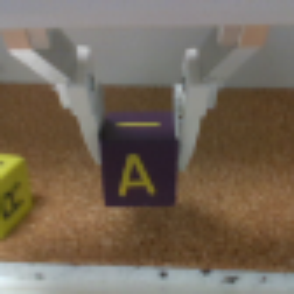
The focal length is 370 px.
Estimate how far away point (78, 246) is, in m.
0.196
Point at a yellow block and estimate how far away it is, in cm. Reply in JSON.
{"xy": [15, 194], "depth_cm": 20.8}
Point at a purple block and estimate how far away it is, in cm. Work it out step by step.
Pixel: (141, 162)
Endpoints: (138, 113), (138, 204)
Size in the image = 204 - 113 = 91 px
True size: about 4.9 cm
Distance from the camera = focal length * true size / size in the image = 370 * 4.9 / 91 = 19.9 cm
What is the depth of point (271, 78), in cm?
41.4
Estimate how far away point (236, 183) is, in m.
0.247
